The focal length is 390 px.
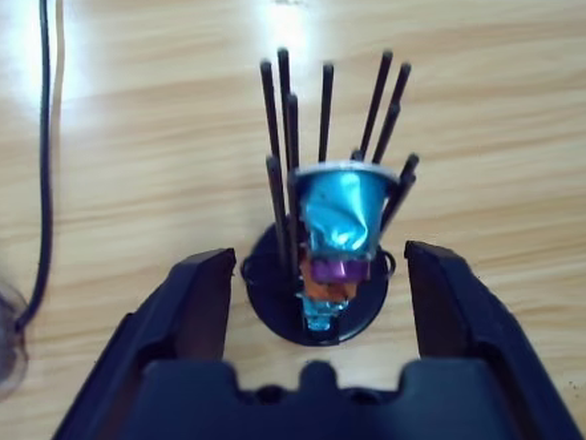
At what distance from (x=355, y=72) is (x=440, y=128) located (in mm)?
94

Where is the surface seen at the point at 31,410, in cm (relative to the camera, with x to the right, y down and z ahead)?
(-18.3, 13.2, 27.1)

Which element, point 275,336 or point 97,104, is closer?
point 275,336

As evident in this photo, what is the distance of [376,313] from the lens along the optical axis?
0.28 meters

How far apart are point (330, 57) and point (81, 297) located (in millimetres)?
297

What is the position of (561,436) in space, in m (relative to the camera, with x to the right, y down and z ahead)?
(0.040, 0.032, 0.052)

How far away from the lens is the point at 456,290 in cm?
8.5

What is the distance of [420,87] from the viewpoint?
1.233 ft

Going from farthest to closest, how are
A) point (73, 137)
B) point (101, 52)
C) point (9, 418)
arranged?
point (101, 52) → point (73, 137) → point (9, 418)

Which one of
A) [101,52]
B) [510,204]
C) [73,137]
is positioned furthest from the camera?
[101,52]

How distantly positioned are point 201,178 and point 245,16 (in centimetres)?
17.5

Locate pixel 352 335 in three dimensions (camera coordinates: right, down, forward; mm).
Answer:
(44, 84, 279)

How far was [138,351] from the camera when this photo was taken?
0.07 metres

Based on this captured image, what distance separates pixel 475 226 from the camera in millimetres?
322

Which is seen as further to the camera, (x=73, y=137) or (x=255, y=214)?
(x=73, y=137)

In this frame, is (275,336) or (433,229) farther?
(433,229)

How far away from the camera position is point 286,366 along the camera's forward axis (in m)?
0.28

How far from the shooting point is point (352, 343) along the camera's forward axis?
0.28m

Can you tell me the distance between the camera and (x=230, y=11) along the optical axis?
0.41 m

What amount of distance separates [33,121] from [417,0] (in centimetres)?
37.3

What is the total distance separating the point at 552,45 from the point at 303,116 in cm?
25.7

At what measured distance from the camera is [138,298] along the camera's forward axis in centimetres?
30.1

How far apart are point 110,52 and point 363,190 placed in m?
0.36
